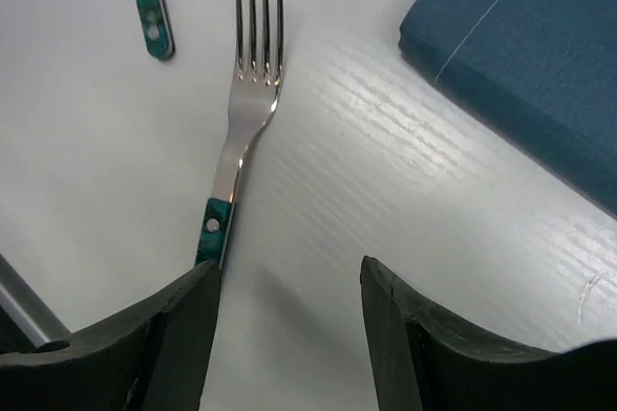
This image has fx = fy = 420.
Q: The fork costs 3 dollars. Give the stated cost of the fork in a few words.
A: 3 dollars
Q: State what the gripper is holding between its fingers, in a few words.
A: Nothing, it's empty.
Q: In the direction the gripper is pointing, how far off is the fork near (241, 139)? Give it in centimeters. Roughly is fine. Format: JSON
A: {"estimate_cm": 7}
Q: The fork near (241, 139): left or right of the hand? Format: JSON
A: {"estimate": "left"}
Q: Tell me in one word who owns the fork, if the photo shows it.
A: Unknown
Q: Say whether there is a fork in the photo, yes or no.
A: Yes, there is.
